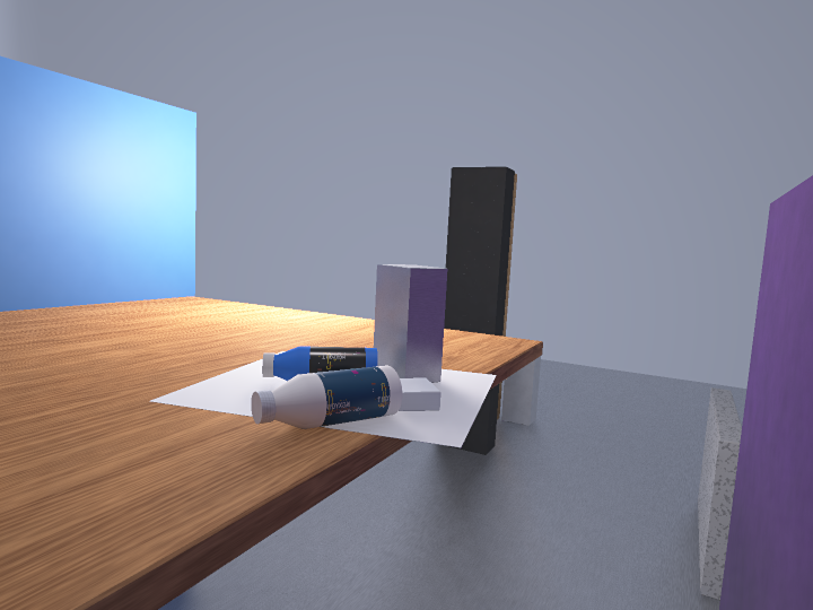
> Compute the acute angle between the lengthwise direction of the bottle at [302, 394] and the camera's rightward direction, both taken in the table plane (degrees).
34 degrees.
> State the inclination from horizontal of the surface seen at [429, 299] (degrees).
90 degrees.
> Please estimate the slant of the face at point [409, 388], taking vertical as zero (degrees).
88 degrees.
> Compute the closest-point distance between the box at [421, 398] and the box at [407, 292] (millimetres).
37 mm.
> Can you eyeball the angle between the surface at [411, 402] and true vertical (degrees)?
0 degrees.
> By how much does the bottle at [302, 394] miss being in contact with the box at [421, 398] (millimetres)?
16 mm.
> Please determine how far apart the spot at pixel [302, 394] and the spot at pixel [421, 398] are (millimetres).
150 mm.
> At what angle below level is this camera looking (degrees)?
7 degrees.
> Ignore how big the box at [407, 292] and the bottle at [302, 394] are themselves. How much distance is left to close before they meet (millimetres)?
96 mm.
